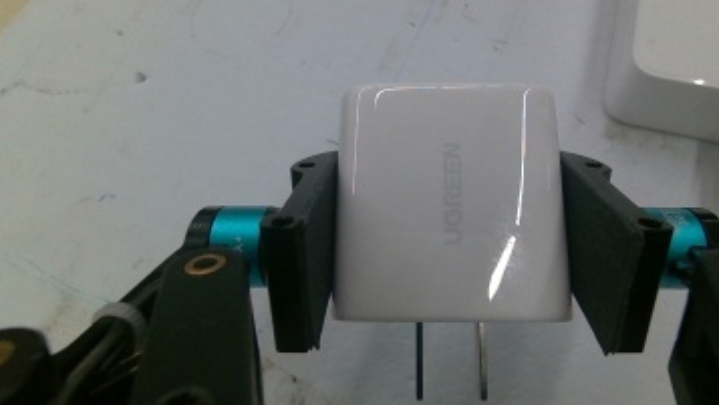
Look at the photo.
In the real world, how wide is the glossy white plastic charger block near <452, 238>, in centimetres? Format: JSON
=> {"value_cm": 3.9}
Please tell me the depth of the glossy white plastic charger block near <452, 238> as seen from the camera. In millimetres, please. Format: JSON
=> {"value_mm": 74}
